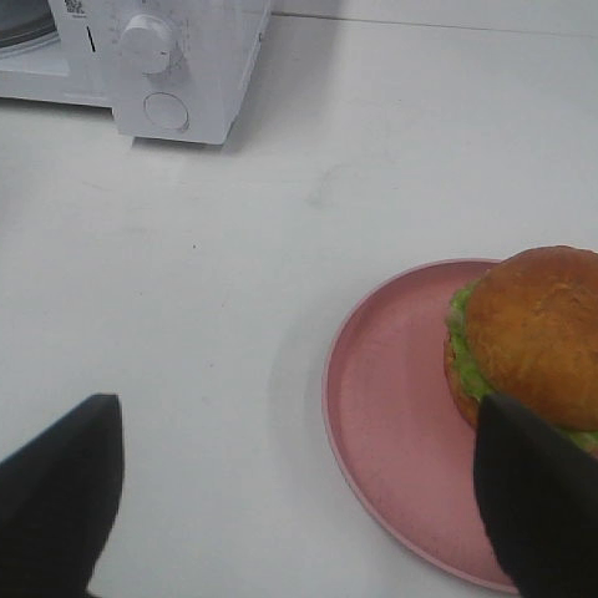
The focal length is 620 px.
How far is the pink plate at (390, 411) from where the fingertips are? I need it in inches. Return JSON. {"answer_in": 10.2}
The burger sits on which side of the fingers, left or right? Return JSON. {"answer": "right"}
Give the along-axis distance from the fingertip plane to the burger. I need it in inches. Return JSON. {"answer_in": 6.7}
